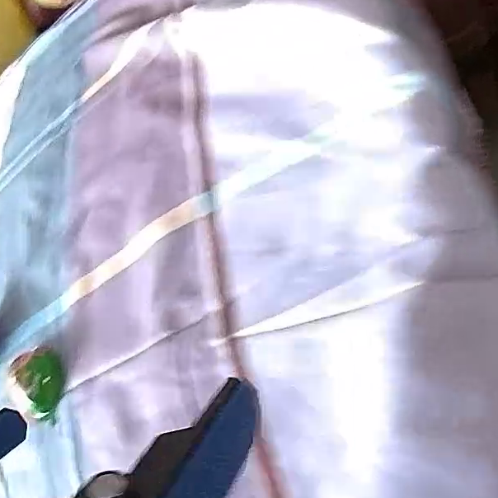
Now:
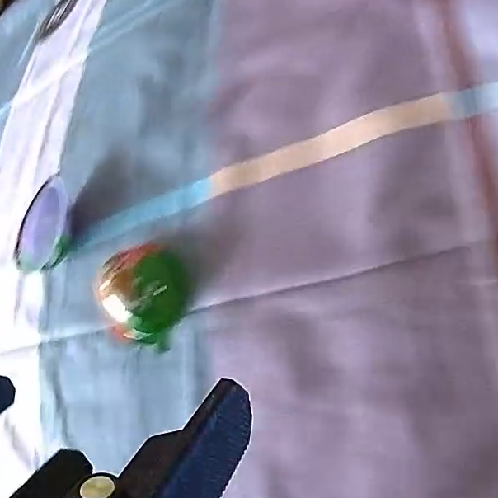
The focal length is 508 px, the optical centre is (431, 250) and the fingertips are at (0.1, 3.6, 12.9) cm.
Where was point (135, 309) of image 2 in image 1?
[30, 395]
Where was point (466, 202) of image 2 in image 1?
[205, 282]
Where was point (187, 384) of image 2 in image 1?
[69, 446]
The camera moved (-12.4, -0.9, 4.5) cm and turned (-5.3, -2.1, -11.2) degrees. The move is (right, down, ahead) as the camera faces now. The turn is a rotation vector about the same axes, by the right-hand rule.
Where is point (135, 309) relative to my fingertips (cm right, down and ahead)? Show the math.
Same point in image 1: (30, 395)
Lens distortion: too large to triangulate
Depth by eye ≈ 21.9 cm
Right of the camera ≈ -14.6 cm
Down from the camera ≈ 2.9 cm
Offset = (right, down, depth) − fingertips = (-14.6, 2.9, 21.9) − (0.1, 3.6, 12.9) = (-14.7, -0.7, 9.0) cm
Between the fingers? no
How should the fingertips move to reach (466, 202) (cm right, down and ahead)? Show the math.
Same point in image 1: (205, 282)
Lens distortion: too large to triangulate
Depth by eye ≈ 20.9 cm
Right of the camera = (x − centre x) × depth ÷ focal length = (466 − 431) × 20.9 ÷ 508 = 1.4 cm
Down from the camera = (y − centre y) × depth ÷ focal length = (202 − 250) × 20.9 ÷ 508 = -2.0 cm
Offset = (right, down, depth) − fingertips = (1.4, -2.0, 20.9) − (0.1, 3.6, 12.9) = (1.3, -5.6, 8.0) cm
Between the fingers? no
